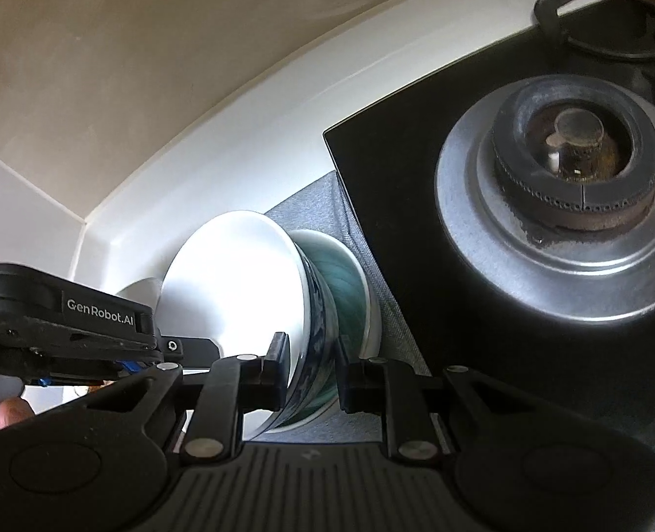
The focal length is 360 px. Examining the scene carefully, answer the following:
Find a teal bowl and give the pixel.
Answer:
[348,289]

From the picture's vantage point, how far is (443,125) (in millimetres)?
274

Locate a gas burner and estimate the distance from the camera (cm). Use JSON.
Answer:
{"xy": [573, 201], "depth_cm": 15.8}

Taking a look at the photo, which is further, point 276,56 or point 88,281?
point 88,281

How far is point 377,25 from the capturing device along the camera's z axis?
0.333m

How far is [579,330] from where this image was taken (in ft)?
0.536

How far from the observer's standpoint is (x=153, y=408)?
0.216ft

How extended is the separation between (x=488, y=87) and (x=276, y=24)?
0.739ft

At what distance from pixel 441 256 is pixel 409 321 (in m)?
0.047

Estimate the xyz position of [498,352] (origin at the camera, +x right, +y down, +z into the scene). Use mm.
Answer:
(95, 48, 183)

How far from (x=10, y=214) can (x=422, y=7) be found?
56.5 centimetres

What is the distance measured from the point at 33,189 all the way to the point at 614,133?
63.0 cm

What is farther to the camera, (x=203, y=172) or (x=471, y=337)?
(x=203, y=172)

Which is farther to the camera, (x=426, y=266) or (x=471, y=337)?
(x=426, y=266)

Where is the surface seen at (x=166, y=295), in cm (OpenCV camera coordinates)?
(-8.7, 1.7, 18.4)

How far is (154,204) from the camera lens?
17.95 inches

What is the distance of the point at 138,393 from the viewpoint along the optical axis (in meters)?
0.076

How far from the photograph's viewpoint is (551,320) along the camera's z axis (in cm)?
17.4

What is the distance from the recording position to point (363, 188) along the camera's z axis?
287mm
